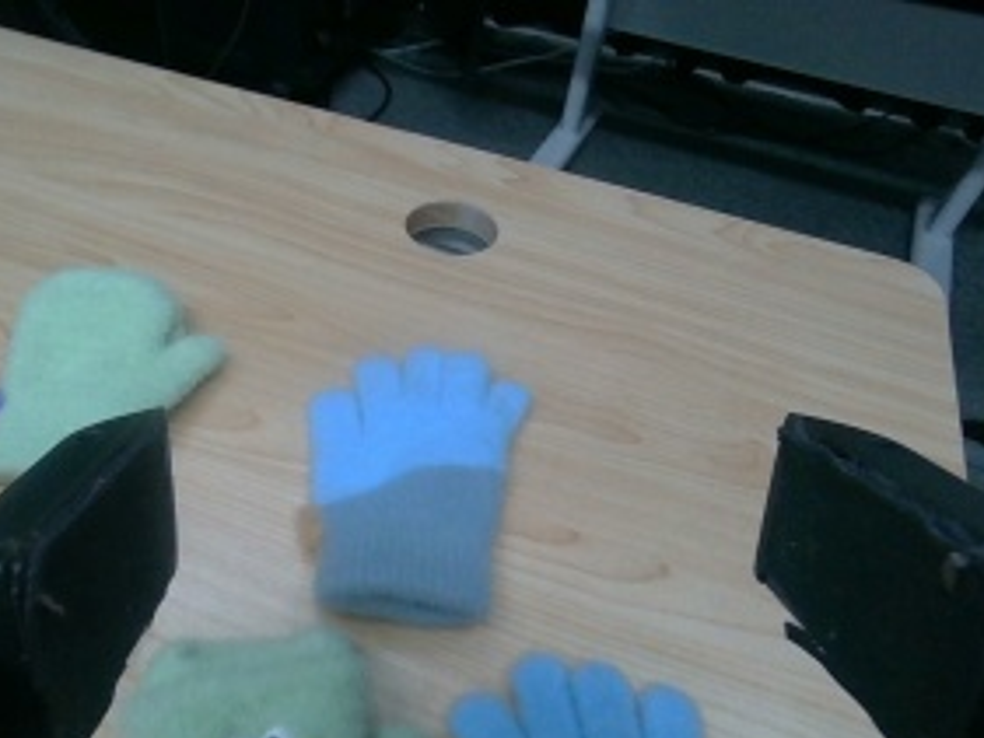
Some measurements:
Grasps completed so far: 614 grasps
Q1. Not the length, the width: how wide is the blue-and-grey glove located at (411, 473)? [inches]
A1. About 2.8 in.

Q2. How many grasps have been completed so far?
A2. 614 grasps

Q3. For this image, determine the depth of the blue-and-grey glove located at (411, 473). [inches]
A3. About 11.1 in.

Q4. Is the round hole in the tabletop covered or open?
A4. Open

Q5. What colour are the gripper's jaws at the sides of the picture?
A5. Black

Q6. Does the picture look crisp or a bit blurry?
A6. A bit blurry

